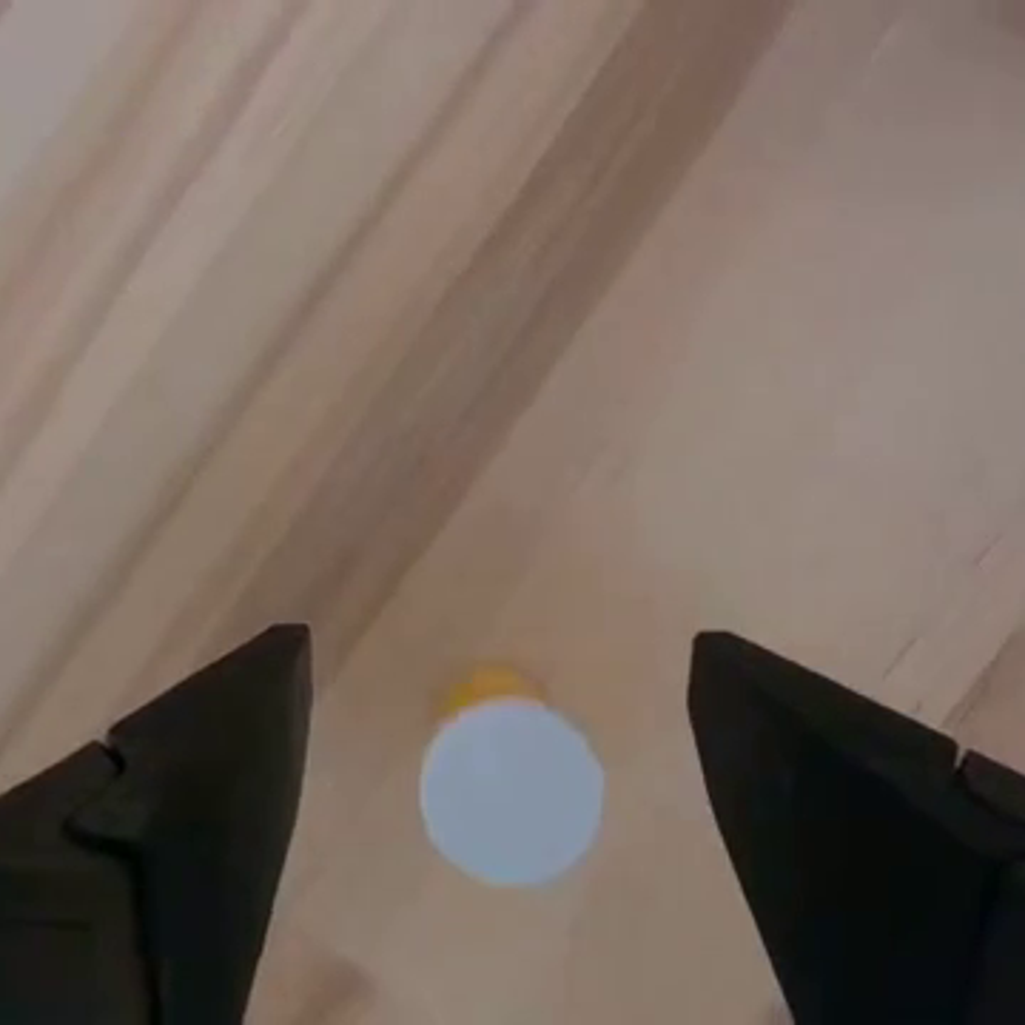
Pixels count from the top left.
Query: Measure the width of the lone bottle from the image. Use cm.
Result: about 3 cm
